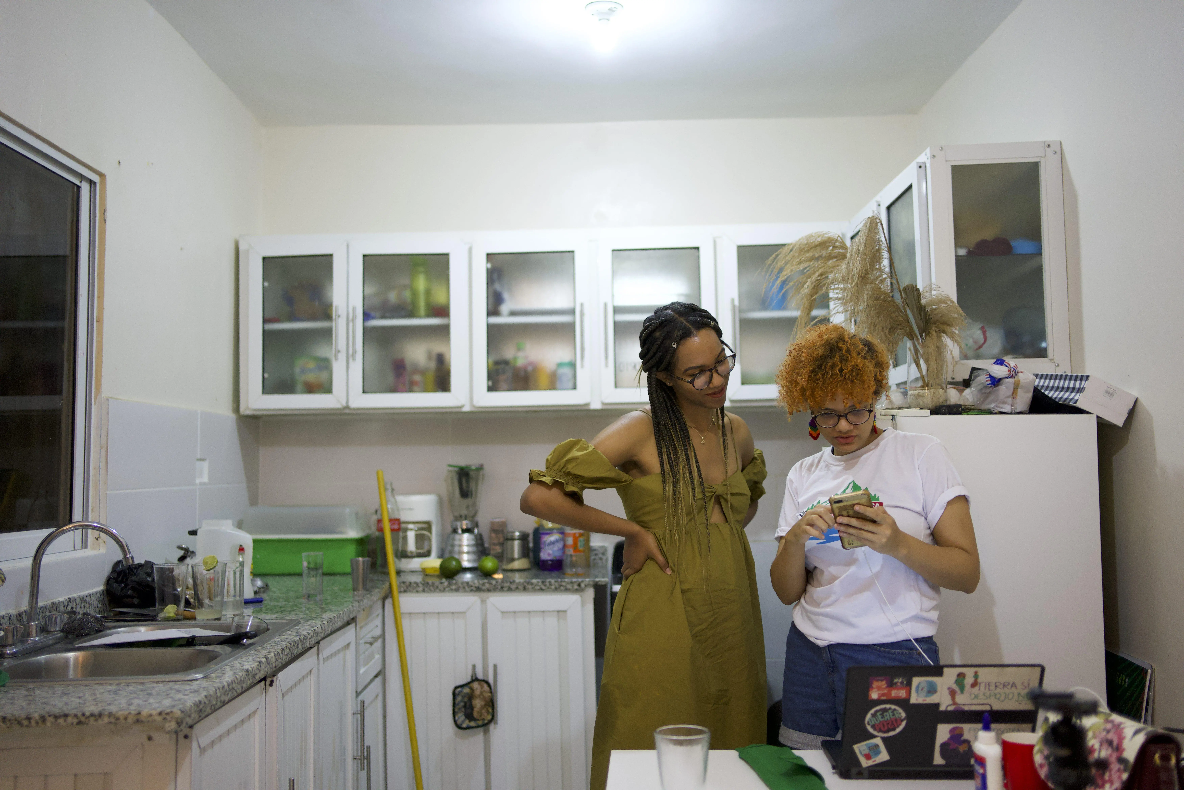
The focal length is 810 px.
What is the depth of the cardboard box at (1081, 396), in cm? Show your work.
Opposite edges: (1034, 374), (1128, 412)
Actual size ≈ 24.3 cm
Apparent size = sqrt((1128 - 1034)^2 + (412 - 374)^2) = 101 px
Depth = focal length * actual size / apparent size = 810 * 24.3 / 101 = 194.9 cm
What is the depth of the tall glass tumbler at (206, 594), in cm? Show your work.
Opposite edges: (201, 562), (201, 619)
Actual size ≈ 14.4 cm
Apparent size = 619 - 562 = 57 px
Depth = focal length * actual size / apparent size = 810 * 14.4 / 57 = 204.6 cm
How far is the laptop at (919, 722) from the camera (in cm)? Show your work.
Opposite edges: (843, 719), (1037, 719)
Actual size ≈ 25.7 cm
Apparent size = 1037 - 843 = 194 px
Depth = focal length * actual size / apparent size = 810 * 25.7 / 194 = 107.3 cm
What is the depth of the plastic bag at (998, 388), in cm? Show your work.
Opposite edges: (963, 393), (1032, 393)
Actual size ≈ 16.8 cm
Apparent size = 1032 - 963 = 69 px
Depth = focal length * actual size / apparent size = 810 * 16.8 / 69 = 197.2 cm
